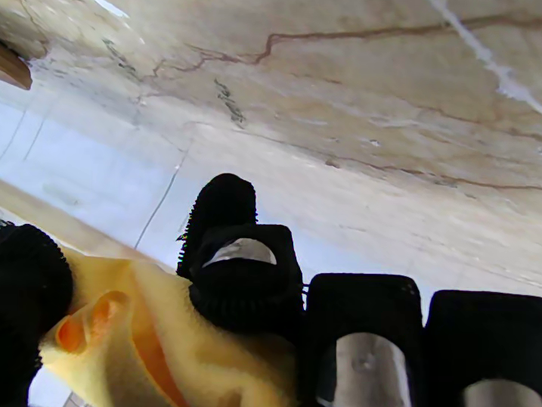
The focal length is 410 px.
Q: Is the surface at x=459, y=122 less than 60 mm from the camera? Reply YES or NO.
A: NO
Q: What is the depth value of the surface at x=435, y=63? A rough figure will do. Reply in plain English.
A: 82 mm, roughly.
Q: The surface at x=307, y=5 is how far from the camera? A rough figure will do. Reply in plain English.
A: That's 85 mm.
Q: What's the as-the-crow-flies distance from the surface at x=343, y=228 to the surface at x=298, y=113? A rough figure will do. Reply in plain English.
A: 200 mm or so.
